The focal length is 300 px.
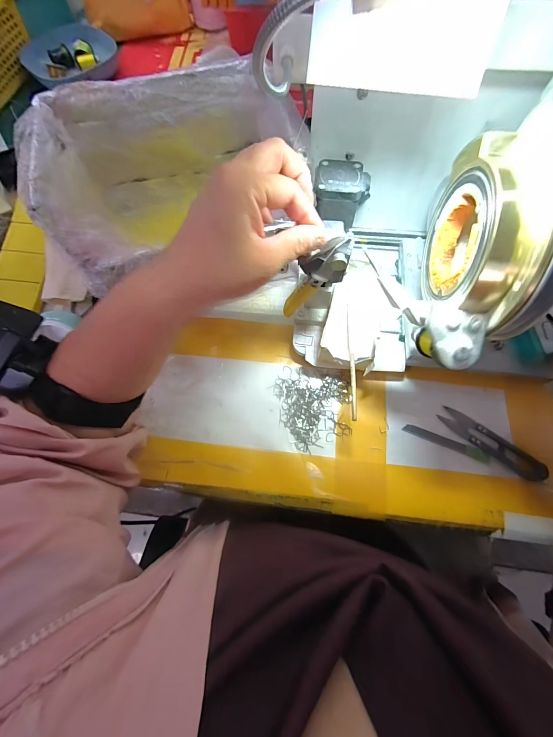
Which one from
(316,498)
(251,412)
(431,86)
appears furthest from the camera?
(251,412)

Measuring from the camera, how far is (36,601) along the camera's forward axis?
158 mm

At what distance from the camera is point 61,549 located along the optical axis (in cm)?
18.2

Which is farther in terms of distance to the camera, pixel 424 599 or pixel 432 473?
pixel 432 473

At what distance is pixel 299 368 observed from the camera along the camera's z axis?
0.328m

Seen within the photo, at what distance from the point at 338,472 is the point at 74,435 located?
0.222 metres

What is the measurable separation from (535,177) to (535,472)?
25.4cm

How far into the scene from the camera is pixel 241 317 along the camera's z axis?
0.346 m

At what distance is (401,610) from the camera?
0.631 feet

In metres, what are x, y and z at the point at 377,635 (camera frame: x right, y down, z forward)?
(0.062, 0.164, 0.187)

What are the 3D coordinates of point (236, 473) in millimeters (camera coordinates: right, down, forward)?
(-38, 101, 294)

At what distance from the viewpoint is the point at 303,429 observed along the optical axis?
0.306 meters

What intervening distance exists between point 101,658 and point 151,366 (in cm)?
16.5

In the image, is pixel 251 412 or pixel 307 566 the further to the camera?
pixel 251 412

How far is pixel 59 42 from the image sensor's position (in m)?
0.555

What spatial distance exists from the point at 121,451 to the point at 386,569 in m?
0.211

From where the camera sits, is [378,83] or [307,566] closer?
[378,83]

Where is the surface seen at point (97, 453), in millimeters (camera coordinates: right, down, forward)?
(-131, 62, 223)

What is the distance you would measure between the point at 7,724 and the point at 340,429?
262mm

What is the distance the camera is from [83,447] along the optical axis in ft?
0.705

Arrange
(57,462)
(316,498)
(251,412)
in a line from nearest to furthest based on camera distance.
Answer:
(57,462)
(316,498)
(251,412)

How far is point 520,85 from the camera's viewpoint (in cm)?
23.5

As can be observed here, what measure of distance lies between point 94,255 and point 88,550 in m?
0.237
